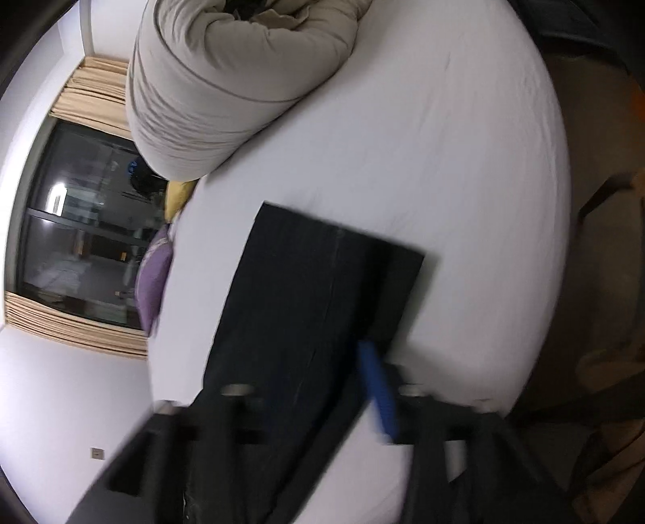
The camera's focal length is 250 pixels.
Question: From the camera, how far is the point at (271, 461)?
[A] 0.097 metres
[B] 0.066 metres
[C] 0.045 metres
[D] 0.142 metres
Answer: [D] 0.142 metres

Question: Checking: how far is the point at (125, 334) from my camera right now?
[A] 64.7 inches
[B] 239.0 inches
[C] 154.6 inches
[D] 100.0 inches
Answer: [A] 64.7 inches

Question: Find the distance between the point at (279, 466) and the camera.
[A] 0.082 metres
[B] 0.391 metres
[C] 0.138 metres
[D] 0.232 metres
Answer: [C] 0.138 metres

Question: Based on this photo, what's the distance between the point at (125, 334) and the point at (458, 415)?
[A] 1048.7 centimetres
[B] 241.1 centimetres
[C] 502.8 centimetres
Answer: [B] 241.1 centimetres

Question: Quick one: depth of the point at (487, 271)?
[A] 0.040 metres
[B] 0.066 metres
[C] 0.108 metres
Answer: [C] 0.108 metres

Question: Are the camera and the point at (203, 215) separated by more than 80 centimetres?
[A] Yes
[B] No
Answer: [B] No

